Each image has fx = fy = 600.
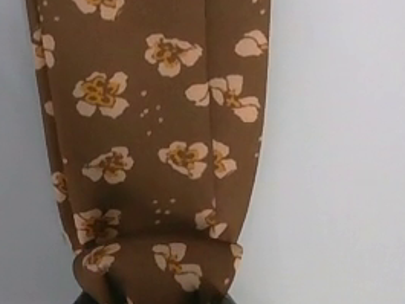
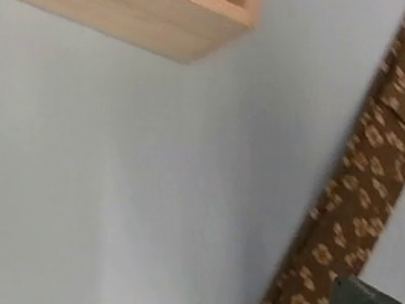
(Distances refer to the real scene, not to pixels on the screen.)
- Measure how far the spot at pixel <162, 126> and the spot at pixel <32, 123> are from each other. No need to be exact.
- Approx. 6 centimeters
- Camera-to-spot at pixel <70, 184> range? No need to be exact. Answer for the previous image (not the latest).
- Approx. 12 centimeters
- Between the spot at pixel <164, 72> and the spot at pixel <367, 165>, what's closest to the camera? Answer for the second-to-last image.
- The spot at pixel <164, 72>
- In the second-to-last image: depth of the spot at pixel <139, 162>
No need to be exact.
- Approx. 12 centimeters
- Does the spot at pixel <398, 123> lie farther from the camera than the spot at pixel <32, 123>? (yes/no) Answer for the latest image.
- Yes
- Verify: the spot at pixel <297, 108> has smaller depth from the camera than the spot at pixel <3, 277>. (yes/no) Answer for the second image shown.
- No
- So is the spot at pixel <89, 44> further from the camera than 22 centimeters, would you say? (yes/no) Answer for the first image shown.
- No
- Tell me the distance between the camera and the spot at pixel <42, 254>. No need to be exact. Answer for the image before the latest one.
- Approx. 14 centimeters
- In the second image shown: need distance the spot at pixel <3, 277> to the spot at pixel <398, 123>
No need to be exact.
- Approx. 25 centimeters
